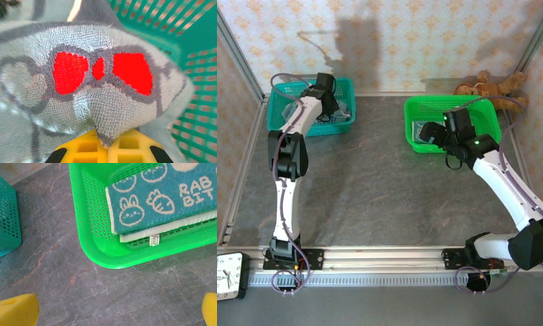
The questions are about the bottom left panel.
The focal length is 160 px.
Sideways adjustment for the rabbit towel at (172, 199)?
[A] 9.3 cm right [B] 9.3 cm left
A
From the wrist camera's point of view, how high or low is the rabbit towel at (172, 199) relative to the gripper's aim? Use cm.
1.0 cm up
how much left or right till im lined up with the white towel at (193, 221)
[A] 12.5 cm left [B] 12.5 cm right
B
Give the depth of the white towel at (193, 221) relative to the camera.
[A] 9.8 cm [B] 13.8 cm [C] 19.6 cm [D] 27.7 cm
D
